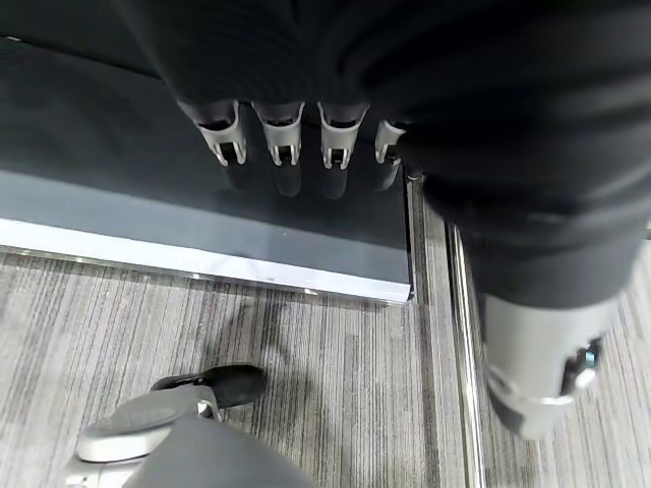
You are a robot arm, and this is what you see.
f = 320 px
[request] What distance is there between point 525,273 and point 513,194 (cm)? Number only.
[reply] 1.6
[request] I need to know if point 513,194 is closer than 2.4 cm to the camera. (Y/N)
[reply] N.
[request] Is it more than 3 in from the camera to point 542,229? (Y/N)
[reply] N.
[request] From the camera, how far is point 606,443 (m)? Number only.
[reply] 0.799
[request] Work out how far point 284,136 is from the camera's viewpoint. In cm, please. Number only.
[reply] 14.8
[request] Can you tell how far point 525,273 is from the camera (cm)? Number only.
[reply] 6.1
